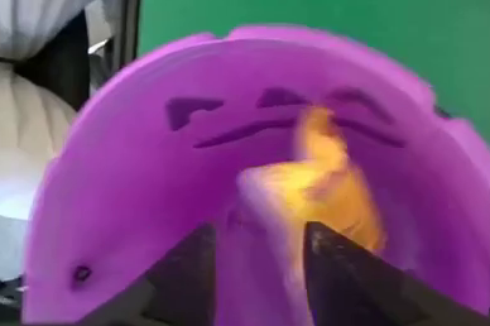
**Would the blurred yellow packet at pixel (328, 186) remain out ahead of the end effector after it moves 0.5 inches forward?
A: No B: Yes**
B

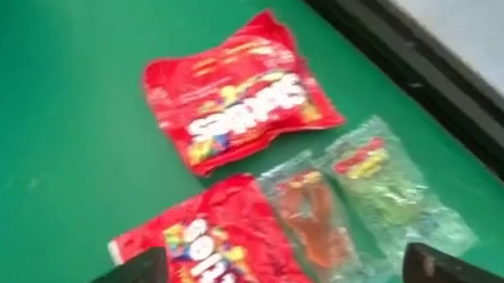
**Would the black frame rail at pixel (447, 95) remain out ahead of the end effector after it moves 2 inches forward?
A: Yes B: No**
A

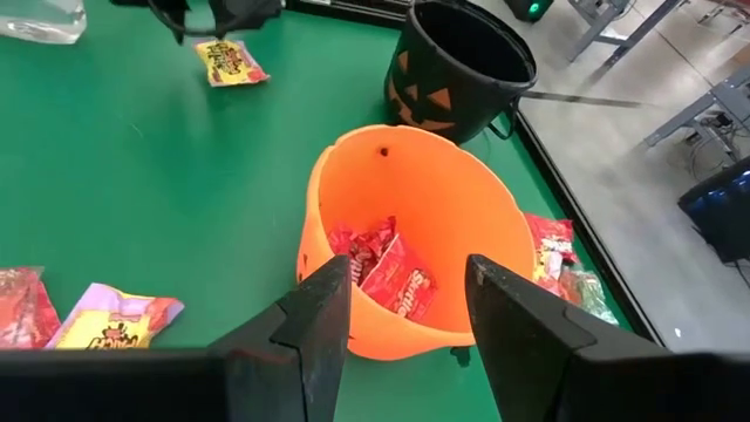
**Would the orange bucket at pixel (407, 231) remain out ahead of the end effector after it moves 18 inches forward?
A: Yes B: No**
B

